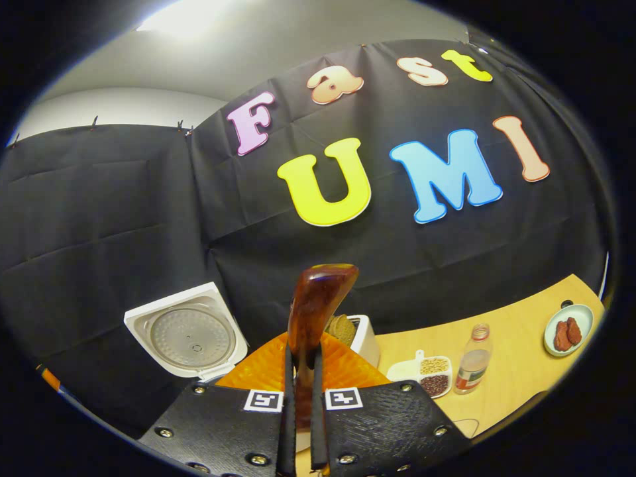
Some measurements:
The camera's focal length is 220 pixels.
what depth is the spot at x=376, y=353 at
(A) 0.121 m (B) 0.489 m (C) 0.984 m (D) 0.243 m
(B)
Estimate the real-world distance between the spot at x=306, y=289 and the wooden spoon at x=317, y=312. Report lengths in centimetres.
1.5 cm
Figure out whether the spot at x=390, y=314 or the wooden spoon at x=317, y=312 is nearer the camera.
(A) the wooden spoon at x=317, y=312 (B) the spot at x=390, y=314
(A)
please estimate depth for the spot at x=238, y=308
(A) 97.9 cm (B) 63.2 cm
(A)
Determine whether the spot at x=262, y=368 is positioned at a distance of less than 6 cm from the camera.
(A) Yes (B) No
(B)
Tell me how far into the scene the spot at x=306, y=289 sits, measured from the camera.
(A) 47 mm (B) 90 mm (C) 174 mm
(B)
